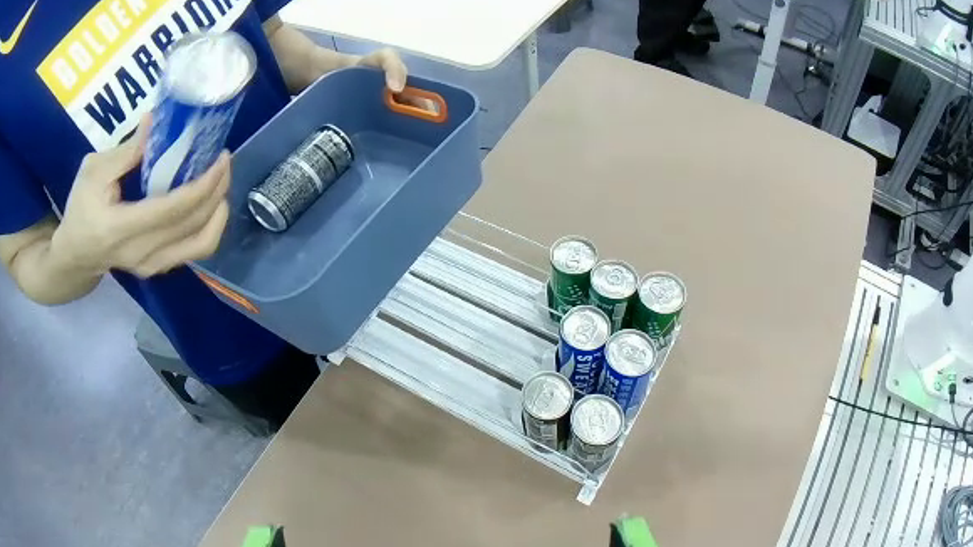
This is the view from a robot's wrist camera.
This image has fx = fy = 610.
In reality, the black can located at (277,202) is 4.9 centimeters wide.
Of the blue-and-white can located at (628,349) and the blue can located at (210,67), the one with the larger depth is the blue-and-white can.
